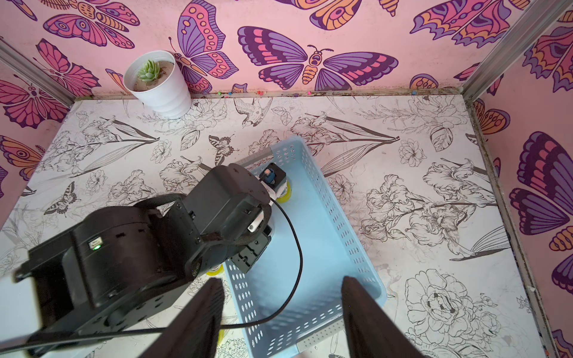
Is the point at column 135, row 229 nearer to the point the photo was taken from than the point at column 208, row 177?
yes
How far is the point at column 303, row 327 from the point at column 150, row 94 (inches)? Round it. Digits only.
21
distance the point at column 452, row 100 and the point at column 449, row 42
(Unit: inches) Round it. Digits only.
5
